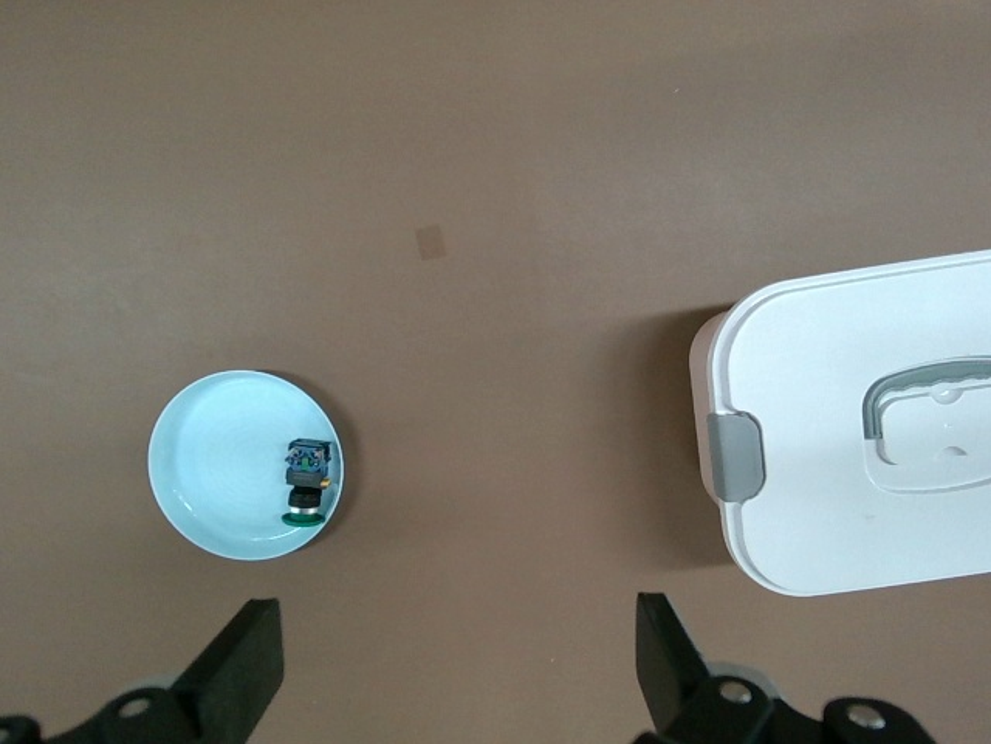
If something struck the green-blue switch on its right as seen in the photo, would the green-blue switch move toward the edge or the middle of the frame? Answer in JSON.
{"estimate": "the edge"}
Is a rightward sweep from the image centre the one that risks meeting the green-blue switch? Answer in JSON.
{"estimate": "no"}
